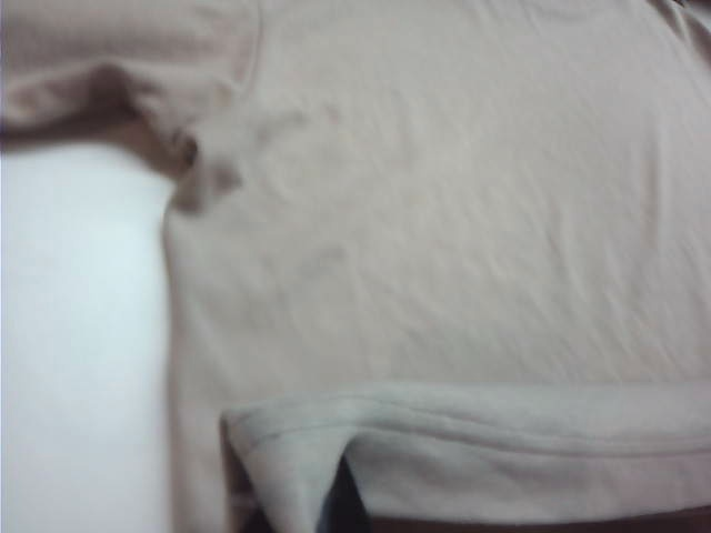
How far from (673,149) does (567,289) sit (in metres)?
0.197

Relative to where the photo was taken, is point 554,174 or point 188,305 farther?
point 554,174

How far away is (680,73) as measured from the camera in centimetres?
45.3

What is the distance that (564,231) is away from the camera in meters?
0.291

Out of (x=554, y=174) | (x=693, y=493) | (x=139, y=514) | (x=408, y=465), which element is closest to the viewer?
(x=139, y=514)

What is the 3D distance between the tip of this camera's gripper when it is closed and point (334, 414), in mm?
89

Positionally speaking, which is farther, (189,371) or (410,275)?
(410,275)

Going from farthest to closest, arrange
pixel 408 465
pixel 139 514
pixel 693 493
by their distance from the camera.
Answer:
pixel 693 493, pixel 408 465, pixel 139 514

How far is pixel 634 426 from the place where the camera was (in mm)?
243

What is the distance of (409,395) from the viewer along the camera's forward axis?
20.8 cm

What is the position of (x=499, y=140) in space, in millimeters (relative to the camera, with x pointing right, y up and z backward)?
(80, 76, -301)

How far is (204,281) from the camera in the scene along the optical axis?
0.642ft

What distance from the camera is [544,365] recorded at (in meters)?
0.243

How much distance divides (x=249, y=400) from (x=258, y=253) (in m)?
0.059

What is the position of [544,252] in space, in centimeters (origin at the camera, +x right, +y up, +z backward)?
(9.9, 0.8, -27.7)

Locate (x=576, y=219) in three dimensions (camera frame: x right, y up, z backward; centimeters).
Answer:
(12.5, 2.9, -30.1)

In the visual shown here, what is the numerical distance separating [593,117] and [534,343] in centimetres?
19.8

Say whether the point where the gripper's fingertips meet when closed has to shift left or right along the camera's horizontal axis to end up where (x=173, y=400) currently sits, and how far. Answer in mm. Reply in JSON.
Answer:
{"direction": "left", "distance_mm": 57}

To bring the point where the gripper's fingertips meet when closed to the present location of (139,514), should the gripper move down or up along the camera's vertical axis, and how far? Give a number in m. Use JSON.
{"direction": "down", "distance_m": 0.040}

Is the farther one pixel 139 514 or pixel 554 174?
pixel 554 174

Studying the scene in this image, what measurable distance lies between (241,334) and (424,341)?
0.079 m

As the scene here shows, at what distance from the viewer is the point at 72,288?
0.180 metres

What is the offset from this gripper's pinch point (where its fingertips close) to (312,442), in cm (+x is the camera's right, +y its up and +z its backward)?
(-0.8, -2.0, -7.3)

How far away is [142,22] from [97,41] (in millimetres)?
22

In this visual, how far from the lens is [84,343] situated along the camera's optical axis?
0.570 ft

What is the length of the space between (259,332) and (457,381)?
8.9 cm

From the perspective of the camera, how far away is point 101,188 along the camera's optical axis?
19.9 centimetres
